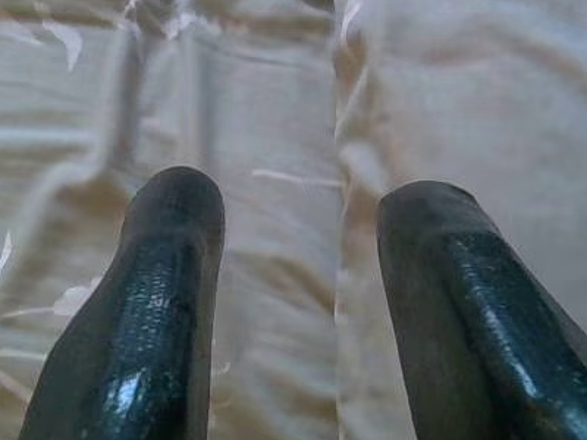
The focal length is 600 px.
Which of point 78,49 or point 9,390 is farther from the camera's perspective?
point 78,49

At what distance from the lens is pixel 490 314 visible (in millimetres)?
67

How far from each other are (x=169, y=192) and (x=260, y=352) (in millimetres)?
220

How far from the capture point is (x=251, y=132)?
1.112ft

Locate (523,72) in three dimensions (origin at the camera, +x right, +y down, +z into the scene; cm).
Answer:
(9.9, -6.3, 25.6)

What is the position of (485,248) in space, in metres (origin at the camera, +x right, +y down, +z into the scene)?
(0.024, 0.003, 0.076)

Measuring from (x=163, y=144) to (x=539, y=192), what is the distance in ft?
0.638

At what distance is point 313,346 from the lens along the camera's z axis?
29.9 centimetres

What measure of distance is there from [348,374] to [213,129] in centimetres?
15.3

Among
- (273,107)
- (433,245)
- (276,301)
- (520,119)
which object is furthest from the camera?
(273,107)

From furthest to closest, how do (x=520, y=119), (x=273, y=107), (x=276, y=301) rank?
1. (x=273, y=107)
2. (x=276, y=301)
3. (x=520, y=119)

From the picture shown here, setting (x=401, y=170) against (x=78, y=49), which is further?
(x=78, y=49)

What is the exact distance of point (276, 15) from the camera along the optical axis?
1.215 feet

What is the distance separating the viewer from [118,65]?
0.341 metres

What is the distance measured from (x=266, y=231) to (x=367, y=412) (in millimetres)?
107

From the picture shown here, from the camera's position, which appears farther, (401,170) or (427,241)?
(401,170)

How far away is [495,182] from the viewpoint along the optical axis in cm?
23.7

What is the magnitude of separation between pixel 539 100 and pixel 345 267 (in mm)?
114

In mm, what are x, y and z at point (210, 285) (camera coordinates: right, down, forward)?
(-11, 8, 77)

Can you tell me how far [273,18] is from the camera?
1.213 feet

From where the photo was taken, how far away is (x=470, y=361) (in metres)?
0.067

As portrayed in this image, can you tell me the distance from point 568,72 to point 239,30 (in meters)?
0.193

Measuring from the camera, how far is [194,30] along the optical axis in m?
0.358
